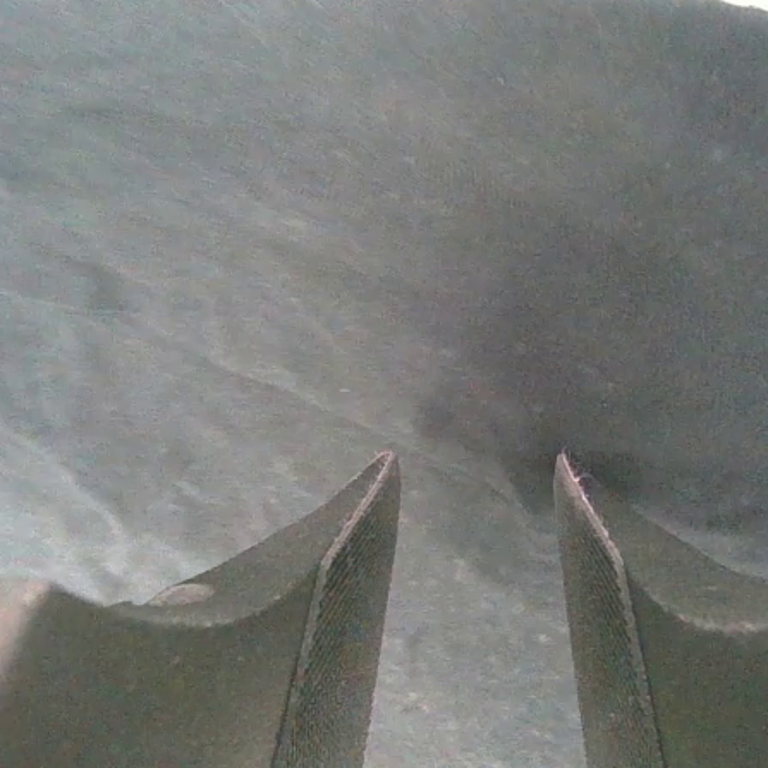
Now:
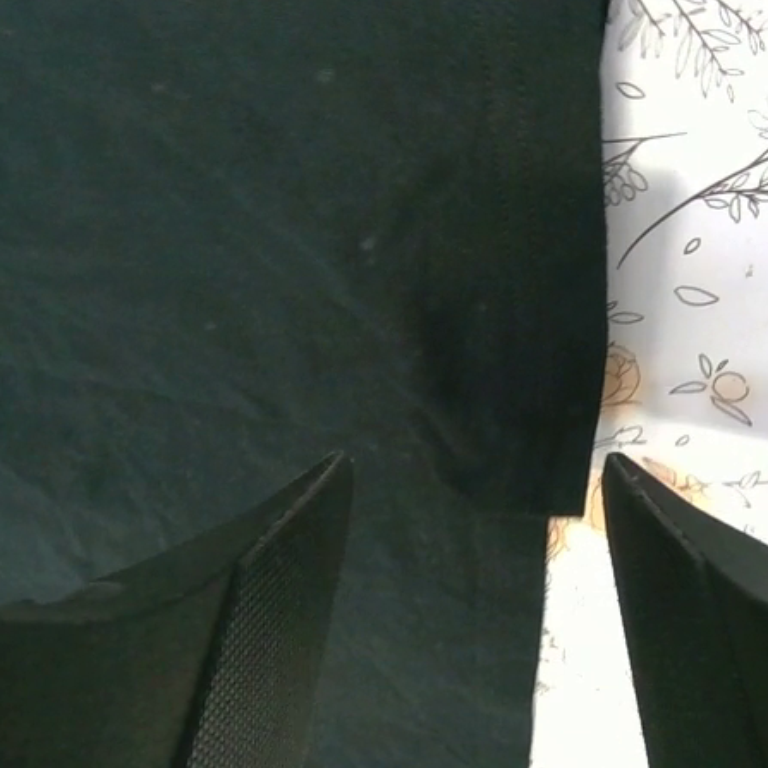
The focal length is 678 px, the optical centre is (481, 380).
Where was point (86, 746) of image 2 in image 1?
on the gripper
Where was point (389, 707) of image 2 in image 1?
out of view
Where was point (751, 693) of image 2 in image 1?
on the gripper
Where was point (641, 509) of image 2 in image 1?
on the gripper
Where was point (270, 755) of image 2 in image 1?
on the gripper
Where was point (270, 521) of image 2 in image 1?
on the gripper
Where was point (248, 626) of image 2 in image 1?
on the gripper
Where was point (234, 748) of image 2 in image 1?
on the gripper
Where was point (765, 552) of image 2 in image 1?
on the gripper
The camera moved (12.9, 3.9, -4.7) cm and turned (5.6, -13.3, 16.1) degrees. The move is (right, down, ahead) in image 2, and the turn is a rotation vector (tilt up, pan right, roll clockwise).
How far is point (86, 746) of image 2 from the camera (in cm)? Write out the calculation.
In image 1: it moves with the camera, so can't triangulate
Depth: about 5.7 cm
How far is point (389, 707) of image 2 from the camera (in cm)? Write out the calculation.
In image 1: out of view, so can't triangulate
Depth: about 26.5 cm
